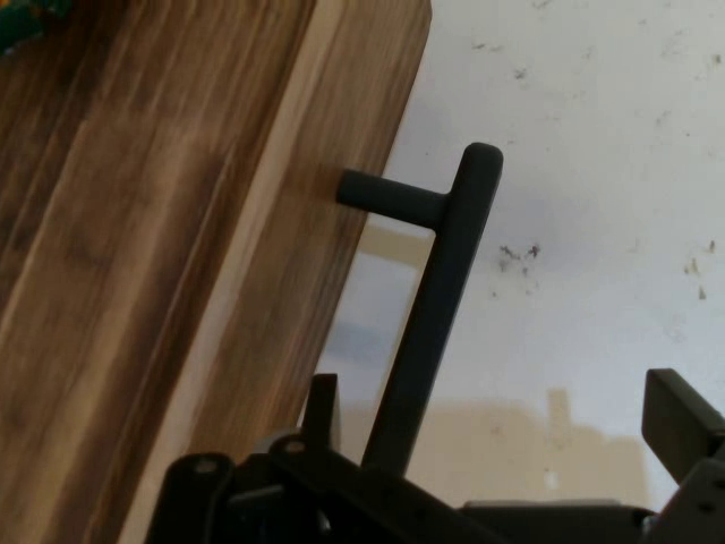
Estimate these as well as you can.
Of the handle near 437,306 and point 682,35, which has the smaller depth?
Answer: That would be the handle near 437,306.
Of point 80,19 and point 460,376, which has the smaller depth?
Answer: That would be point 80,19.
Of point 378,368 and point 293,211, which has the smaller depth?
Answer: That would be point 293,211.
